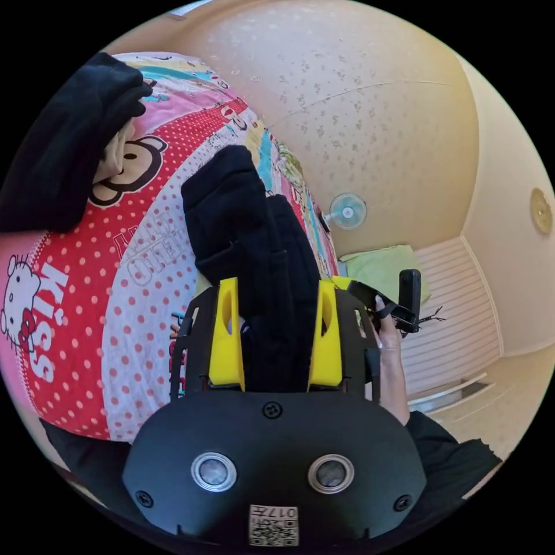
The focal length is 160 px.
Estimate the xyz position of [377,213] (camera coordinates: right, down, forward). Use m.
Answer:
(1.167, -0.847, 1.690)

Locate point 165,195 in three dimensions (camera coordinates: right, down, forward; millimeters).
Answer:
(-200, -151, 217)

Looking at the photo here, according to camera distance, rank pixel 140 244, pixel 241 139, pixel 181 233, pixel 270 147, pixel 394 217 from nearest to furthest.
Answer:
pixel 140 244, pixel 181 233, pixel 241 139, pixel 270 147, pixel 394 217

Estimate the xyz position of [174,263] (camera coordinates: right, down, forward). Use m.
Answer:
(-0.159, -0.030, 0.212)

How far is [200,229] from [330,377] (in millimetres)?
247

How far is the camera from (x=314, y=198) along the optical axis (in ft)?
5.18

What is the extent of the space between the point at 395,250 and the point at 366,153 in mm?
1499

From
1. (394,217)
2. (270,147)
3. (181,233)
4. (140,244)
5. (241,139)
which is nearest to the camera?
(140,244)

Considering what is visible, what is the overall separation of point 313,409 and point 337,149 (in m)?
1.71

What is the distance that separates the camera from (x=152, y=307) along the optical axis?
16.6cm

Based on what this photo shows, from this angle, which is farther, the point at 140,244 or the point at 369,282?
the point at 369,282

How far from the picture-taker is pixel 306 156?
47.21 inches

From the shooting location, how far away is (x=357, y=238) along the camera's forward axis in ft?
6.75

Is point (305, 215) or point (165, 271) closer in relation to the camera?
point (165, 271)

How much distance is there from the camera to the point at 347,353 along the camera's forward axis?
2.81 inches

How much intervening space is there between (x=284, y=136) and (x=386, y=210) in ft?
4.67

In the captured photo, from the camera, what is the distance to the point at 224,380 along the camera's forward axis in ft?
0.20

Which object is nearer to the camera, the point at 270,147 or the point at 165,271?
the point at 165,271

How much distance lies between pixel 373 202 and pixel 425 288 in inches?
53.70

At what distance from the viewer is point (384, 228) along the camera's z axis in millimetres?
1867

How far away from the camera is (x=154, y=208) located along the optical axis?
0.643 ft

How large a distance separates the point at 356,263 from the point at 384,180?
1224 mm

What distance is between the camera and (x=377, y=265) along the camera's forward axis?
210.7 centimetres
